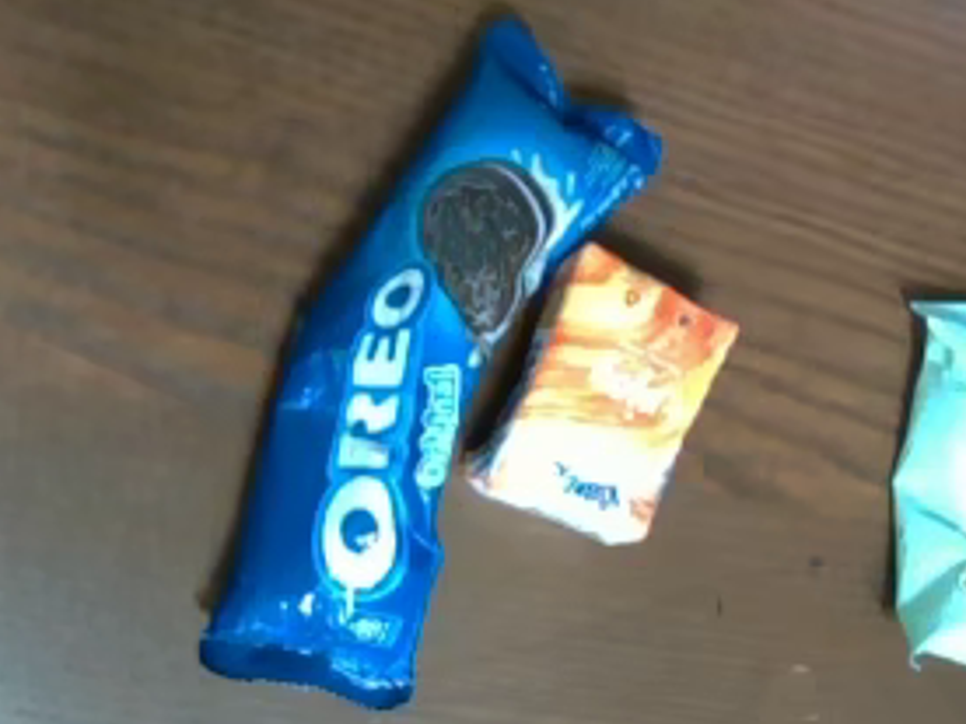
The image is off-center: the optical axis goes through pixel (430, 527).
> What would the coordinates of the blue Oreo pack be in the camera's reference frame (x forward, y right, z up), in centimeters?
30.2, 2.6, 9.5
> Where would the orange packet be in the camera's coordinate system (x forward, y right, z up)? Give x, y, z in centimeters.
31.4, 5.4, 5.0
